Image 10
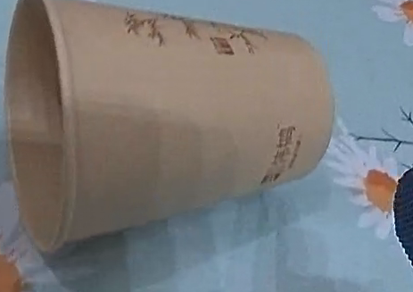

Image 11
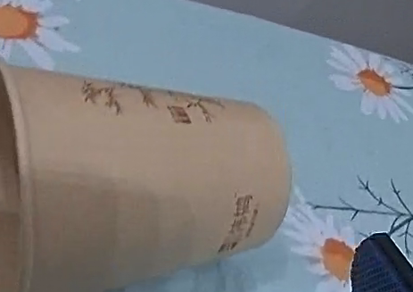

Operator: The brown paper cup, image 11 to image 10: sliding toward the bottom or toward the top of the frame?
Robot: toward the top
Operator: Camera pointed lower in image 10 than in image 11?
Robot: yes
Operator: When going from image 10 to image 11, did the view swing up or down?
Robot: up
